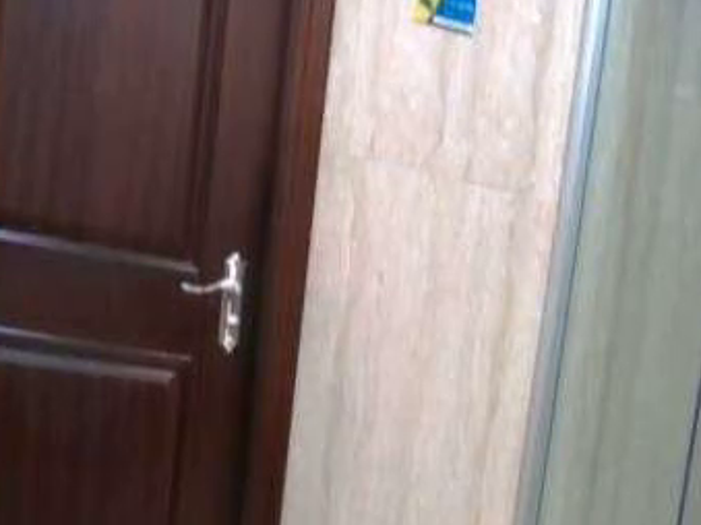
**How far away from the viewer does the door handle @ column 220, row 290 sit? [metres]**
1.29 metres

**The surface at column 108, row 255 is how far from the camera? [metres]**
1.23 metres

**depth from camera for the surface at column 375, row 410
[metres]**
1.28 metres

